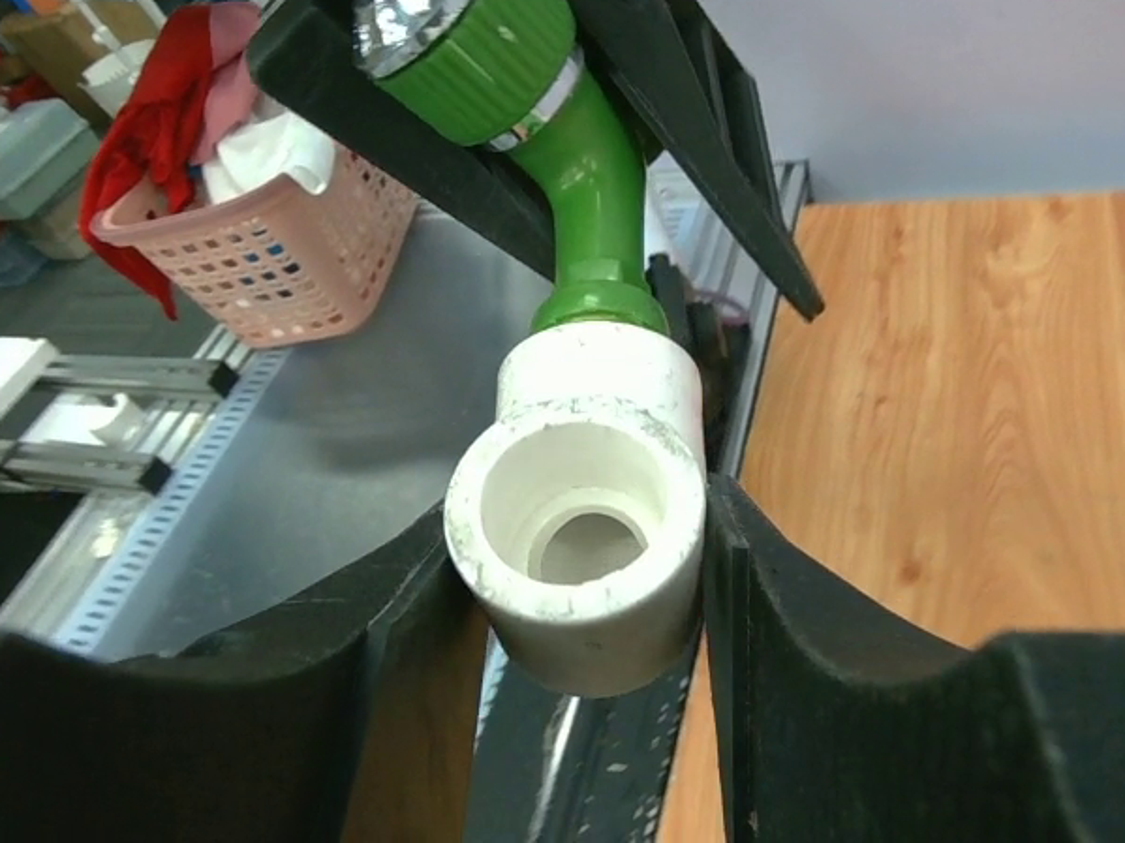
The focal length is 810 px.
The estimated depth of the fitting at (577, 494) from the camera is 12cm.
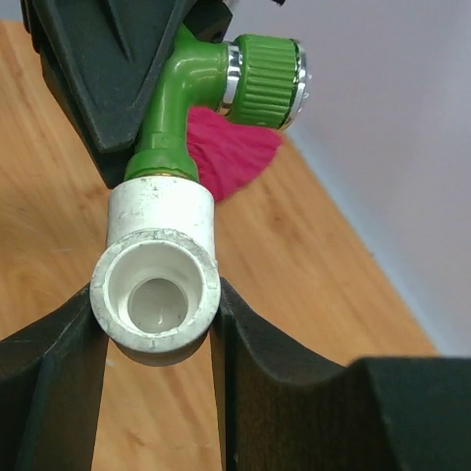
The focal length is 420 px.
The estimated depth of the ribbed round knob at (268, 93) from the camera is 17cm.
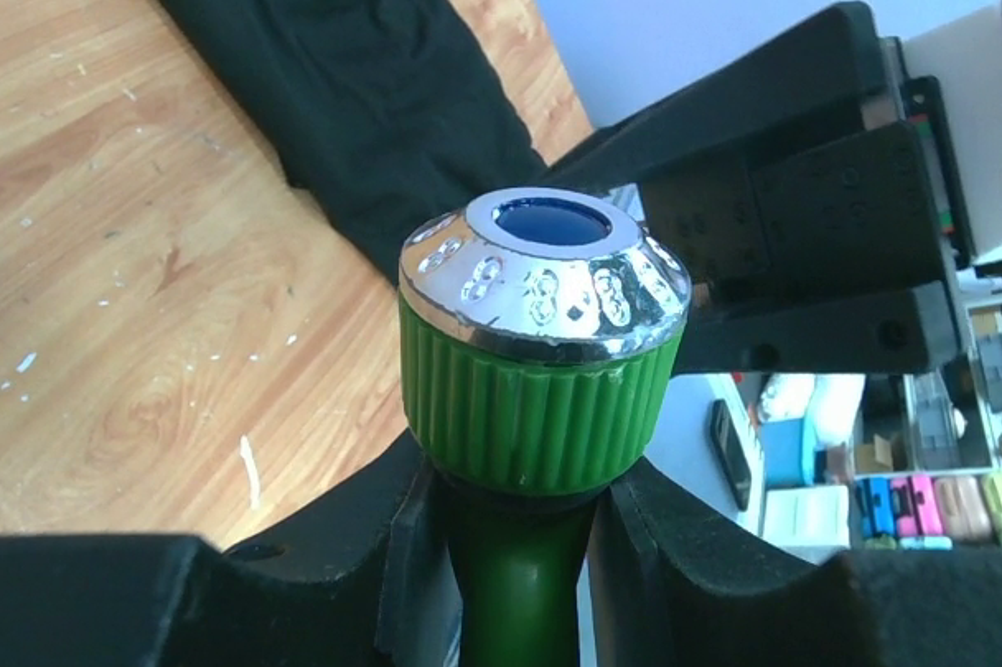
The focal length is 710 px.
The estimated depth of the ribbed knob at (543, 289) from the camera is 8cm.
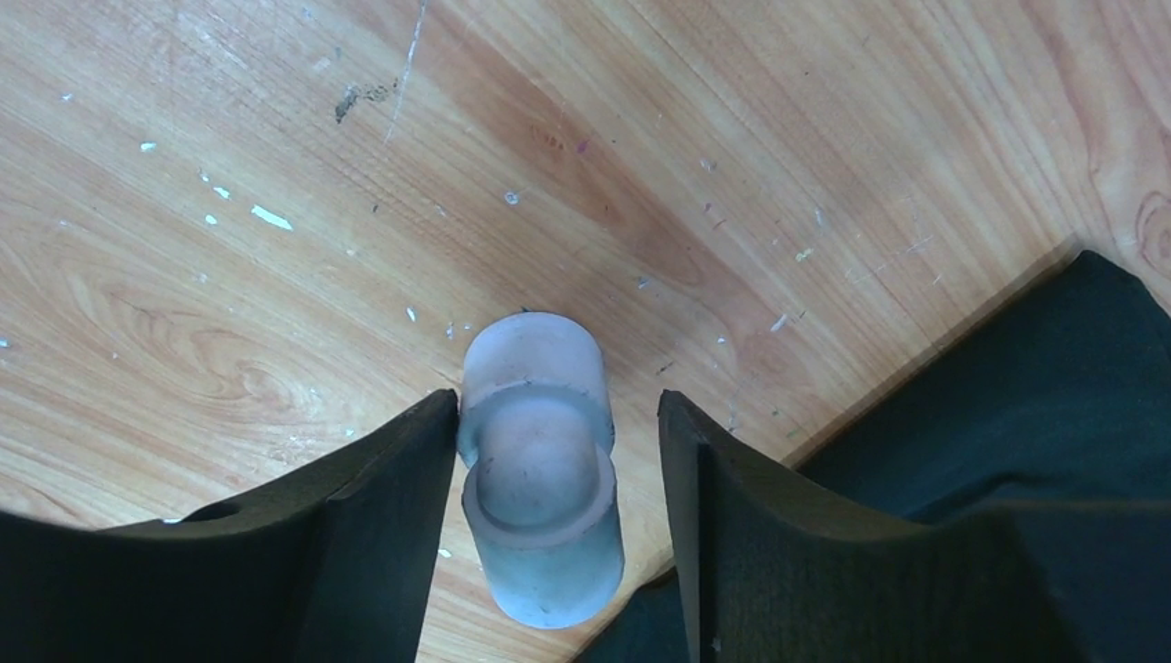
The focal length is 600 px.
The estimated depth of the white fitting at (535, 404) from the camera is 12cm.
